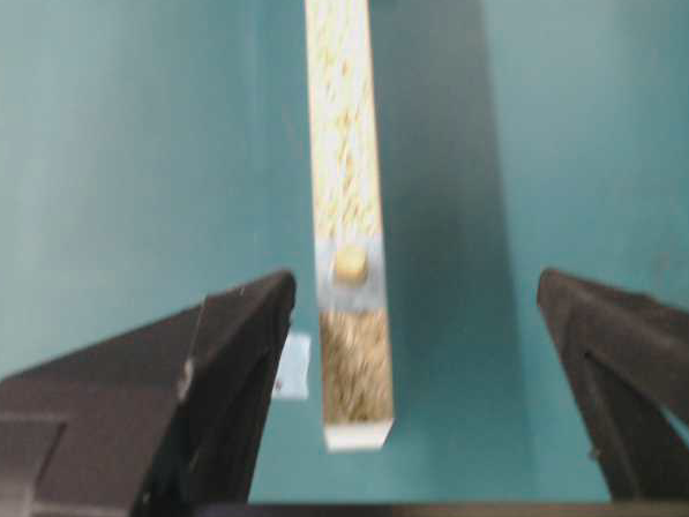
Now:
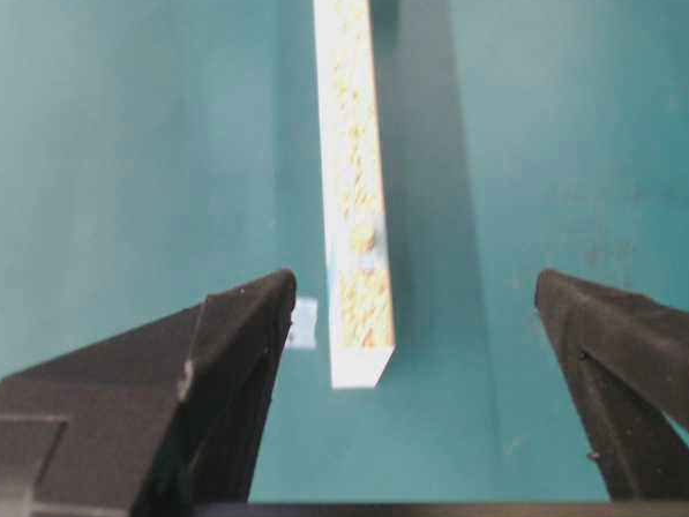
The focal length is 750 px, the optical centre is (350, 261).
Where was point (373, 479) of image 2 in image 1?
out of view
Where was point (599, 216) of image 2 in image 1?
[661, 188]
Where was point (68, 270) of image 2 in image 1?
[6, 282]
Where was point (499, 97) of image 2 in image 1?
[529, 45]
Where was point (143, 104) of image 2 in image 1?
[97, 75]
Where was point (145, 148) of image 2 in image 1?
[99, 128]
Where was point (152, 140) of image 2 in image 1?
[107, 118]
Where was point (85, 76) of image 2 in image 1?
[29, 46]
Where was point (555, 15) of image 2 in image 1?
out of view
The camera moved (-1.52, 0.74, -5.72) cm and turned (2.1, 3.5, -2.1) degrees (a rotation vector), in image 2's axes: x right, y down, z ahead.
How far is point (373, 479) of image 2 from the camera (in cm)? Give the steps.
Same point in image 1: out of view, so can't triangulate
Depth by eye ~ 25.5 cm
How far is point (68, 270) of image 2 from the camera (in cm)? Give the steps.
Same point in image 1: (6, 282)
Lens distortion: small
Without the rotation = (6, 282) rotated by (-2.1, -3.5, 2.1) degrees = (-53, 297)
Shift in x = -53 - 68 = -121 px
Pixels from centre = -53 - 350 = -403 px
Depth = (focal length * move right - pixels from centre * move ahead) / shift = (750 * (-1.52) - (-403) * (-5.72)) / (-121) = (-1140 - 2305.16) / (-121) = -3445.16 / (-121) = 28.5 cm
